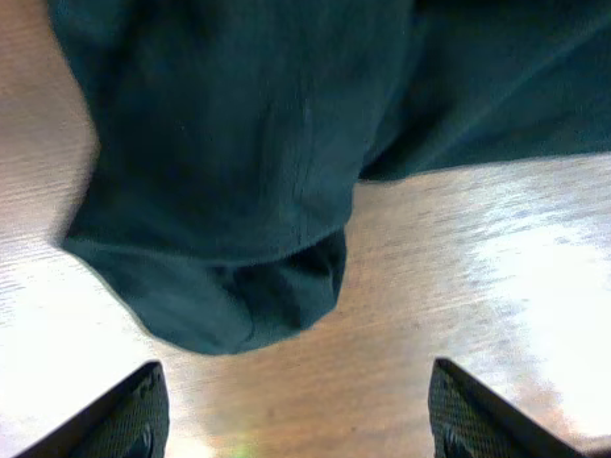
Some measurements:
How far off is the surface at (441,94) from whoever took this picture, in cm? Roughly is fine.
Around 15 cm.
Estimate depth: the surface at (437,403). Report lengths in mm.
Around 90 mm.
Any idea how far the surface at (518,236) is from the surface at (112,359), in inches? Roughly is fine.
Around 8 in.
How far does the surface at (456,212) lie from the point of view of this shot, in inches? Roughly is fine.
Around 7 in.
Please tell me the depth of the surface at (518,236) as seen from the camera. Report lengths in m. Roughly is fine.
Around 0.19 m.
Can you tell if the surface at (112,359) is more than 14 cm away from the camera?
Yes.
